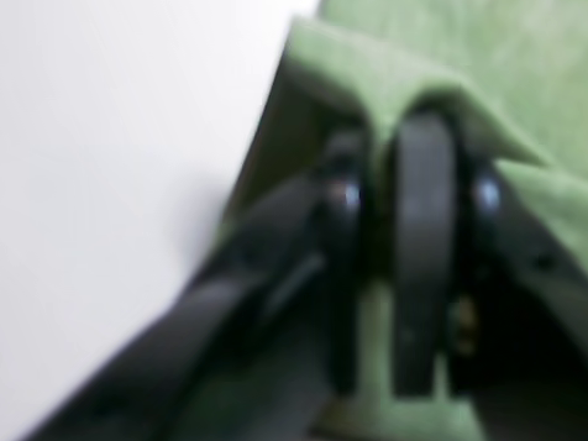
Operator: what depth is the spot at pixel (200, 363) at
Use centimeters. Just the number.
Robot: 7.0
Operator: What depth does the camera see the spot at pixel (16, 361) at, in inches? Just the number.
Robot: 6.1
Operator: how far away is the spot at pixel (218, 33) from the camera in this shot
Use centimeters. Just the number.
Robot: 16.1
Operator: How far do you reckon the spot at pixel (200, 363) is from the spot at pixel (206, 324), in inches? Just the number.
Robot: 0.2
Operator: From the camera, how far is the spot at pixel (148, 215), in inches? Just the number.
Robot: 6.2
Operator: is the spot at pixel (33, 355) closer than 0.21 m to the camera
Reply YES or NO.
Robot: YES.
